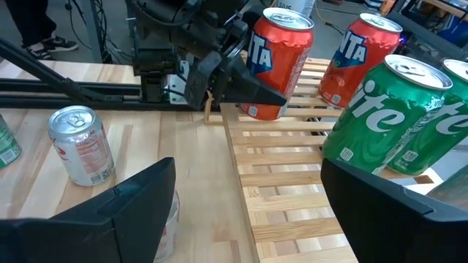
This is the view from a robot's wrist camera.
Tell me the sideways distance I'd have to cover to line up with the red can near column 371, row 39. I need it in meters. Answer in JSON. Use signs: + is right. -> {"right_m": 0.157}
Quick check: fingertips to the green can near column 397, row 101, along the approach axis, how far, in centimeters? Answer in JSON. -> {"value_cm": 8.9}
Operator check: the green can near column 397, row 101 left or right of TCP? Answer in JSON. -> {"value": "right"}
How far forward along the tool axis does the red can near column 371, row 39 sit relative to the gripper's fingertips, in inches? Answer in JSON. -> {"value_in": 8.3}
